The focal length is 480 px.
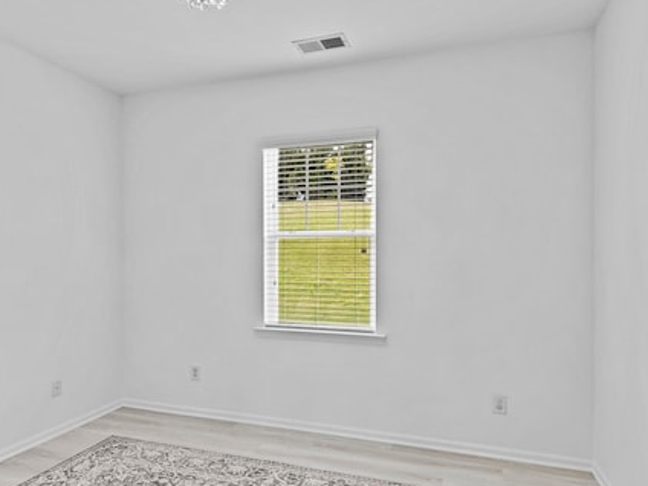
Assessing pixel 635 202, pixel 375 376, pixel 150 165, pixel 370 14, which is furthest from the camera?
pixel 150 165

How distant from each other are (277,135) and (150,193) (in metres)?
1.24

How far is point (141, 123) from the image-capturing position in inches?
161

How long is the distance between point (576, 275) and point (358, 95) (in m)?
1.86

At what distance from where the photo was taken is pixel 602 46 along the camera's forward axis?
2.77m

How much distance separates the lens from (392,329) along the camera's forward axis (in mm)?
3351

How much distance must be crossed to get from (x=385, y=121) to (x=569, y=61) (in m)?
1.16

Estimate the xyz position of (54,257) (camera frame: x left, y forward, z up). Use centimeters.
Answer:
(196, 349, -11)

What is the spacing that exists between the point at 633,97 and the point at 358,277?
1.94 meters

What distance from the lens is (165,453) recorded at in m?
3.12

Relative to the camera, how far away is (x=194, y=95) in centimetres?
392

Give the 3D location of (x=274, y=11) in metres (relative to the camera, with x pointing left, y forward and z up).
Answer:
(0.28, 2.73, 1.29)

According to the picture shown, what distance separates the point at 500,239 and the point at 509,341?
0.66 meters

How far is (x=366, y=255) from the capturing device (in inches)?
136

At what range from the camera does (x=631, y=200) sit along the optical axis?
2.26 m

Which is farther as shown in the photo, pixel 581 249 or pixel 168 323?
pixel 168 323

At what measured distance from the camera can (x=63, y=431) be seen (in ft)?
11.5

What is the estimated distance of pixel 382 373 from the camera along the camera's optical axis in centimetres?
337

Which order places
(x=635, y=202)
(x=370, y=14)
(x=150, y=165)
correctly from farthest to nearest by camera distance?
(x=150, y=165), (x=370, y=14), (x=635, y=202)

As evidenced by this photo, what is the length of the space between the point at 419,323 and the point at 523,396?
0.78 meters

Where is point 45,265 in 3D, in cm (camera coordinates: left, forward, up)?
(199, 342, -16)

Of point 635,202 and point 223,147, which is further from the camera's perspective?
point 223,147
